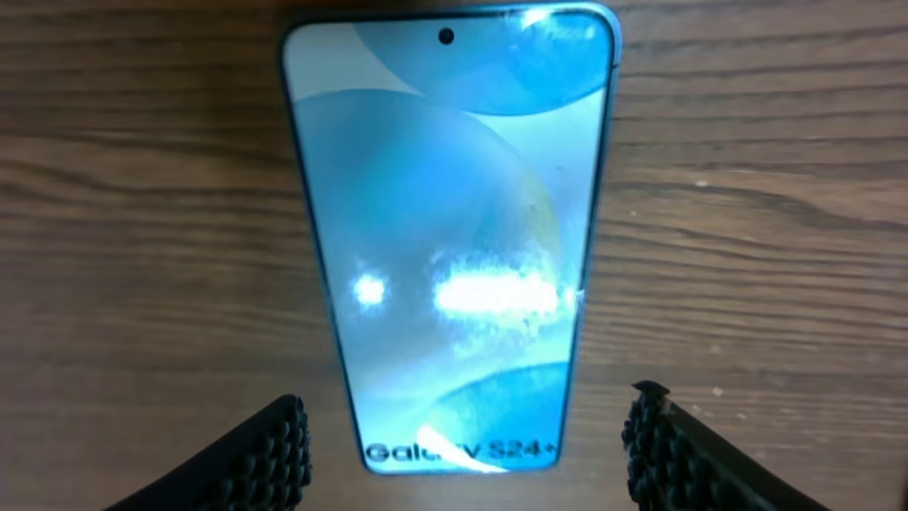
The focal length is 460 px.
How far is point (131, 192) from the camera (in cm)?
12.4
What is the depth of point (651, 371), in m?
0.163
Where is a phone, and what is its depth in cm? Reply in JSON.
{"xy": [451, 101], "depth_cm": 10.4}
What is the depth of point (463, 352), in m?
0.143
